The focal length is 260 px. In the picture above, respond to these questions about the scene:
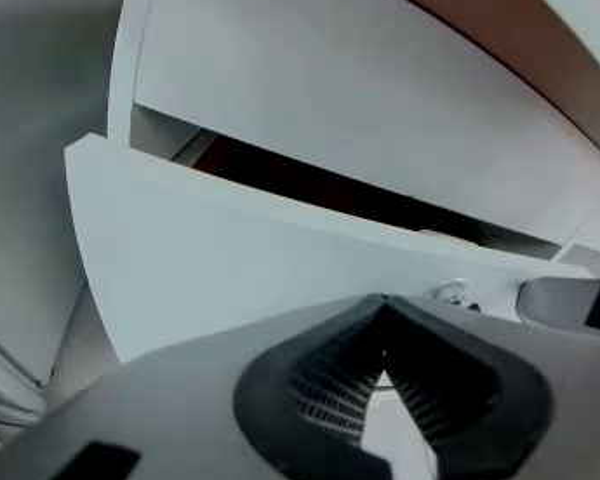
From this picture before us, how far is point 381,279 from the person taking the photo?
0.114 metres

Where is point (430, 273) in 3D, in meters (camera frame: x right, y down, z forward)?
(0.058, 0.018, 0.112)

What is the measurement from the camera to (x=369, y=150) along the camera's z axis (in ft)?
0.349

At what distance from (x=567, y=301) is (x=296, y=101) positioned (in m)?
0.154

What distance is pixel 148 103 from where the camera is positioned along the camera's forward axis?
0.326 ft

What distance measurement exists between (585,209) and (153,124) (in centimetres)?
29.4

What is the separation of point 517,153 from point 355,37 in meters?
0.103

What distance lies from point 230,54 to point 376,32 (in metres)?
0.055

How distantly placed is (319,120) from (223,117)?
0.129 ft

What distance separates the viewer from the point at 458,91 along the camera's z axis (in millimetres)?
82

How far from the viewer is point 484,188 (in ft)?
0.382

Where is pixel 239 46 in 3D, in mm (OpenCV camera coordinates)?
(-26, -67, 81)

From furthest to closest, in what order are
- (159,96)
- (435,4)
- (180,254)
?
(180,254) > (159,96) > (435,4)

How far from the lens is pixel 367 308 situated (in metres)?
0.105

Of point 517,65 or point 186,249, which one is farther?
point 186,249

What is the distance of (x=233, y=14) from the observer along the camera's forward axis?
0.073 m

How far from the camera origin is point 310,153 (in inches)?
4.33

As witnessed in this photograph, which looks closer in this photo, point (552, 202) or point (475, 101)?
point (475, 101)

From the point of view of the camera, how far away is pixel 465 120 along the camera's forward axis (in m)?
0.091

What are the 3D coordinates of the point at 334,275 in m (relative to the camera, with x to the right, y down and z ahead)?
(0.014, 0.015, 0.114)

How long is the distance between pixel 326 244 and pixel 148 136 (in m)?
0.103

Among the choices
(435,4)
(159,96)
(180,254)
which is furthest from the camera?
(180,254)

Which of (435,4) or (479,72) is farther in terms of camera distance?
(479,72)
